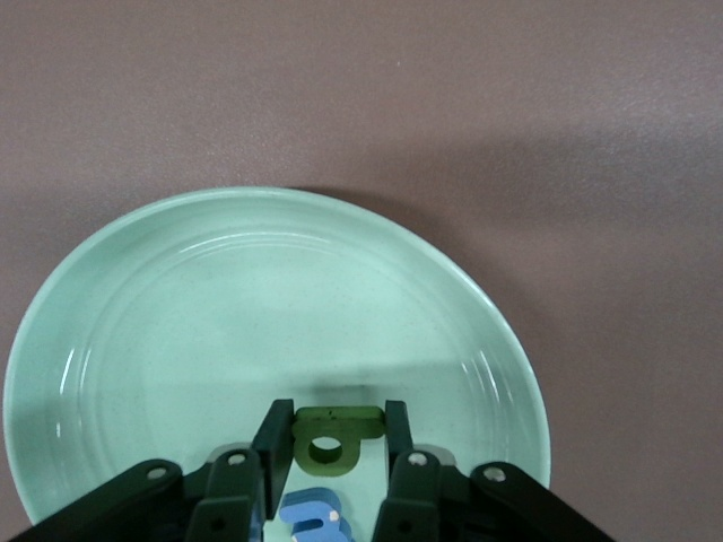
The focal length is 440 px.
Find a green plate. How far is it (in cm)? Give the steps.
Location: (221, 302)
Opposite edges: (9, 363), (509, 327)
Size in pixels = √((509 - 9)² + (363 - 327)²) = 501 px
True size ≈ 17.4 cm
Distance from the camera = focal length · true size / size in pixels = 440 · 17.4 / 501 = 15.3 cm
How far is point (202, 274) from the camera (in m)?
0.165
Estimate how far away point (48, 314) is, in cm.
15.4
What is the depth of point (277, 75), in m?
0.153
